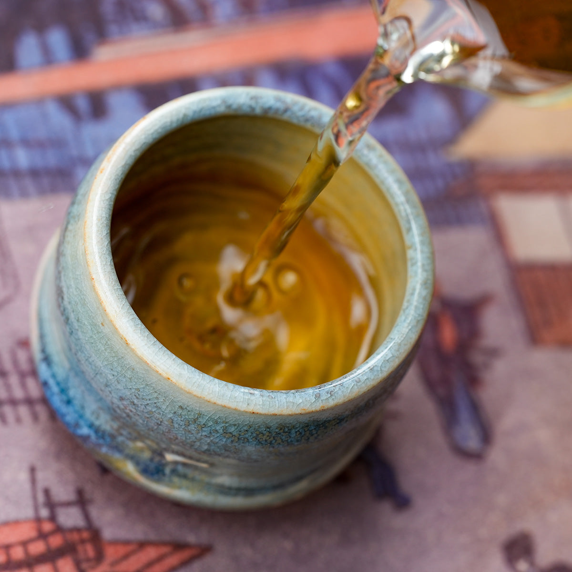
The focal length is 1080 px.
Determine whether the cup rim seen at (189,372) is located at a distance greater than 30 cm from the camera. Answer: No.
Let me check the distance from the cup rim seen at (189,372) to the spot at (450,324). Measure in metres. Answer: 0.110 m.
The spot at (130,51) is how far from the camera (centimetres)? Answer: 29.1 cm.
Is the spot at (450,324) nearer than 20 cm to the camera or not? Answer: No.
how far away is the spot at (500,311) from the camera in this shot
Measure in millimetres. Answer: 290 mm.
